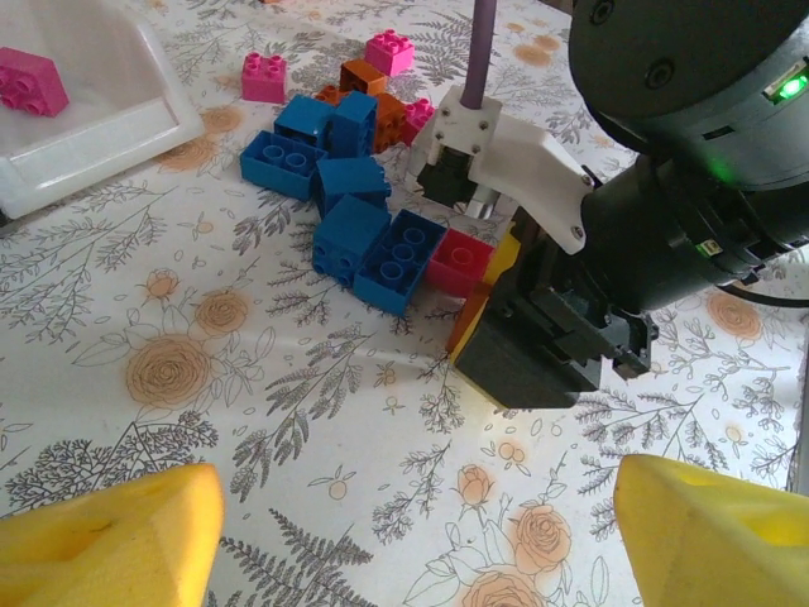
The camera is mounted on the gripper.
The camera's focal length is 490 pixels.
Suppose the robot wants the pink brick at pixel x=32, y=89 dead centre in its view. Should it rotate the camera right or left? -> left
Coming at the pink brick at pixel x=32, y=89 from the side opposite the gripper: is that from the right or left in the image? -> left
Going by the picture, should the white rectangular plastic bin at pixel x=130, y=113 be shifted left or right to make it less off-centre? -> right
If this image loads line by line from the top down, which of the pink brick at pixel x=32, y=89 or the blue lego at pixel x=386, y=281 appears on screen first? -> the pink brick
Panning which way, left or right, would bring the white rectangular plastic bin at pixel x=130, y=113 through the centre of the view before it exits? -> left
